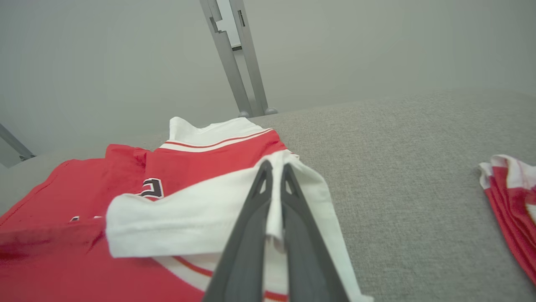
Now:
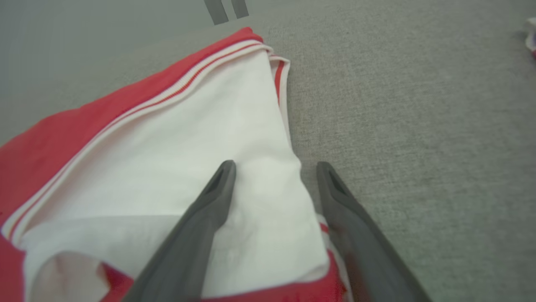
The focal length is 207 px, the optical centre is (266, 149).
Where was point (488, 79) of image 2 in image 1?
[450, 212]
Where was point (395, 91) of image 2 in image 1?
[383, 215]
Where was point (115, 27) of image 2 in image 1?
[153, 101]
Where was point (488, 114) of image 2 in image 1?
[448, 243]
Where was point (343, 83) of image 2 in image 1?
[345, 203]
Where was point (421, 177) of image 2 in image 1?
[400, 293]
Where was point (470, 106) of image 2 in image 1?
[436, 235]
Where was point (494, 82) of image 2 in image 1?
[454, 215]
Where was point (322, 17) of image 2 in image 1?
[329, 136]
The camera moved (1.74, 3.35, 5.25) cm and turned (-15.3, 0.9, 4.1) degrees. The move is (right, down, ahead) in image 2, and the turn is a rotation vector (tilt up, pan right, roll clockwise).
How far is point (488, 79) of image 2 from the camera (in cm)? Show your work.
Same point in image 1: (450, 212)
Lens distortion: too large to triangulate
Depth ≈ 10.3 cm
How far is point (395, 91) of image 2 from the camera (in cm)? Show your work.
Same point in image 1: (383, 215)
Lens distortion: small
Corrected for the turn = (383, 215) rotated by (15.3, -0.9, -4.1) degrees = (376, 150)
Parallax in y = 150 − 91 = 59 px
Pixels from centre = 150 − 149 = 1 px
Depth = (focal length × move down − pixels from centre × move ahead) / parallax = (207 × 3.35 − 1 × 5.25) / 59 = (693.45 − 5.25) / 59 = 688.2 / 59 = 11.7 cm
